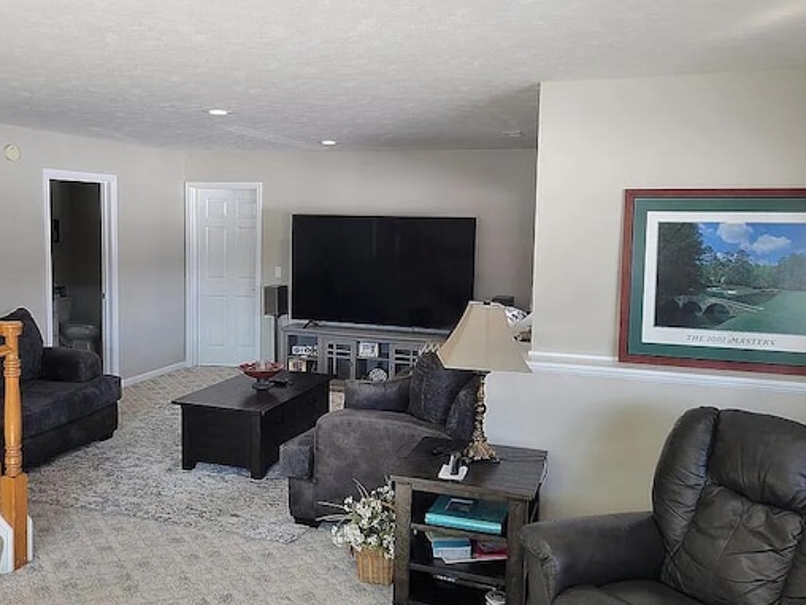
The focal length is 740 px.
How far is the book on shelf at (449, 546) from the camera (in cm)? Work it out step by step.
Opposite edges: (430, 546), (472, 552)
Real span ≈ 17.5 cm
Span in the image = sqrt((472 - 430)^2 + (552 - 546)^2) = 42 px
Depth = focal length * real span / span in the image = 740 * 17.5 / 42 = 308.3 cm
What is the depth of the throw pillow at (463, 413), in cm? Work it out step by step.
Opposite edges: (474, 375), (454, 440)
Real span ≈ 33.7 cm
Span in the image = sqrt((474 - 454)^2 + (440 - 375)^2) = 68 px
Depth = focal length * real span / span in the image = 740 * 33.7 / 68 = 366.7 cm
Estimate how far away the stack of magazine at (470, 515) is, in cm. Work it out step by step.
Opposite edges: (428, 508), (506, 519)
Real span ≈ 32.4 cm
Span in the image = sqrt((506 - 428)^2 + (519 - 508)^2) = 79 px
Depth = focal length * real span / span in the image = 740 * 32.4 / 79 = 303.5 cm
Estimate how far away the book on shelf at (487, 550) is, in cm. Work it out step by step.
Opposite edges: (472, 550), (507, 550)
Real span ≈ 14.8 cm
Span in the image = 507 - 472 = 35 px
Depth = focal length * real span / span in the image = 740 * 14.8 / 35 = 312.9 cm
